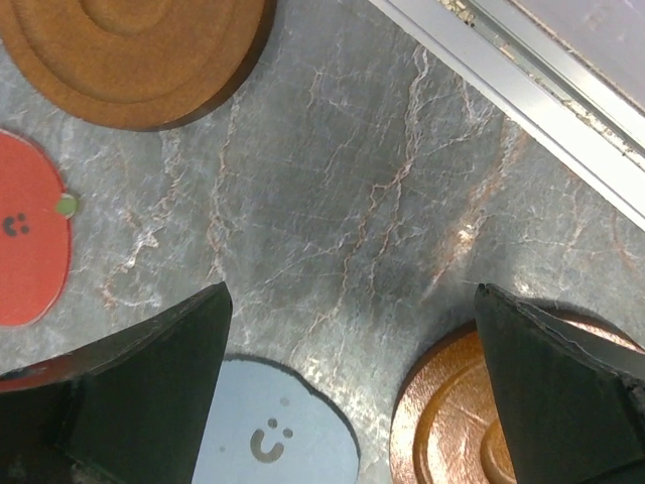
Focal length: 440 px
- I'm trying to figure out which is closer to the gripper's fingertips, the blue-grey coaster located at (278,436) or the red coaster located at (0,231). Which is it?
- The blue-grey coaster.
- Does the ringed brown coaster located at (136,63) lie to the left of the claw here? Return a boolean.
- True
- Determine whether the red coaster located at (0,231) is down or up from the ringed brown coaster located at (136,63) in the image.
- Down.
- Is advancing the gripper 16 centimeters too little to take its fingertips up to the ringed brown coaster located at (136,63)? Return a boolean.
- False
